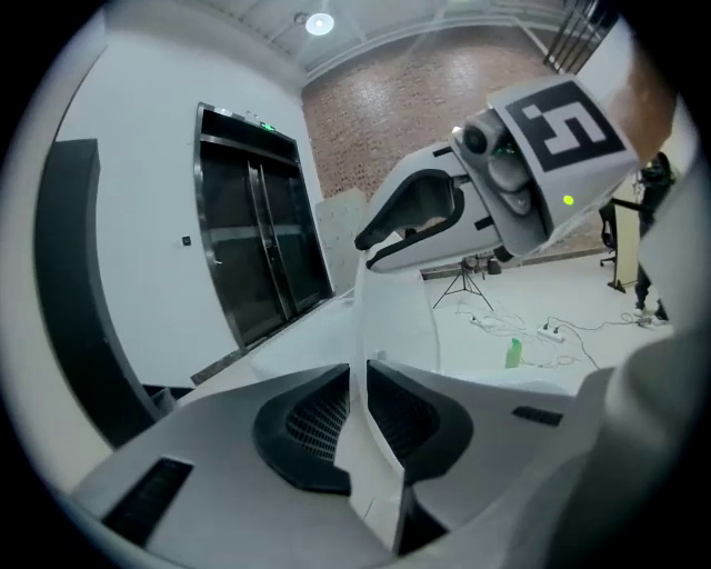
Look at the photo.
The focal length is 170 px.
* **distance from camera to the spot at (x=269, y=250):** 224.2 centimeters
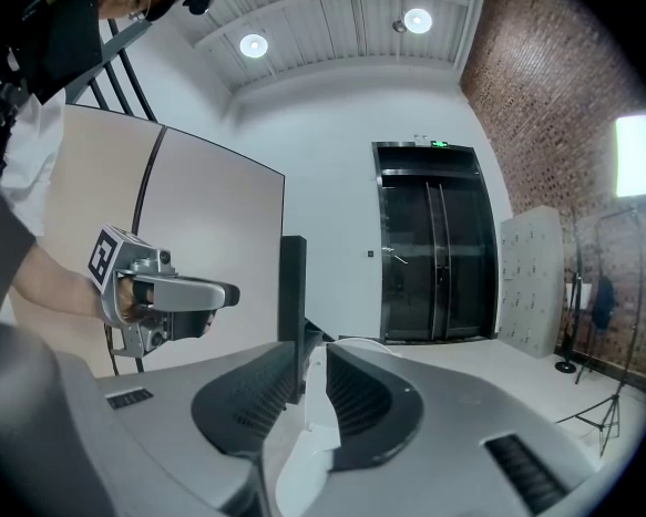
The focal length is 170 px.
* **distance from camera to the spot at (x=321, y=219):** 257.8 centimeters
